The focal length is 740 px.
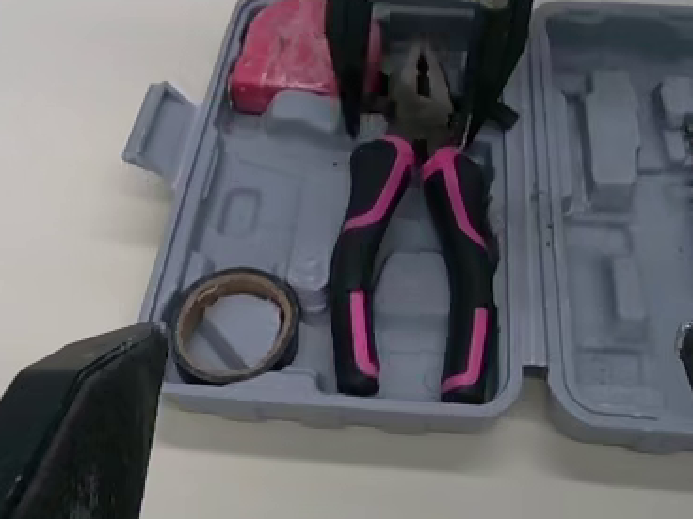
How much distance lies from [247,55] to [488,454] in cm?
18.3

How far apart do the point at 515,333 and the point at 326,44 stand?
4.96 inches

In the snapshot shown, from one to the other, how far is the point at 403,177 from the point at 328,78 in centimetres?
5.9

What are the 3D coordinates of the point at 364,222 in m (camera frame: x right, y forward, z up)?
(0.006, 0.250, 0.012)

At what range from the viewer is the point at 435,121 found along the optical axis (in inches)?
11.07

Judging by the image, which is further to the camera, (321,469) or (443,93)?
(443,93)

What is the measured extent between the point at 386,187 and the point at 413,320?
0.05 meters

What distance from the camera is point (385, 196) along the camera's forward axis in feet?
0.84

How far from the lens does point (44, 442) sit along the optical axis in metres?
0.07

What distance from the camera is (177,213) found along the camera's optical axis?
257 millimetres

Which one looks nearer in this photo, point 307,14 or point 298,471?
point 298,471

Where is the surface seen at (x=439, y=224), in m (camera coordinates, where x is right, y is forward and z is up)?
(0.033, 0.257, 0.012)

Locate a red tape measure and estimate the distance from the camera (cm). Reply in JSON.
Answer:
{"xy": [279, 42], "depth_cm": 30.1}

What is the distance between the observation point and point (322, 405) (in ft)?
0.71

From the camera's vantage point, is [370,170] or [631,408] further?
[370,170]

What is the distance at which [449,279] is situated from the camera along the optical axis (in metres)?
0.25

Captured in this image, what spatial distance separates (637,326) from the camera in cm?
23.7

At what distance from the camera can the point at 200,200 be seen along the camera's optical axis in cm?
26.6
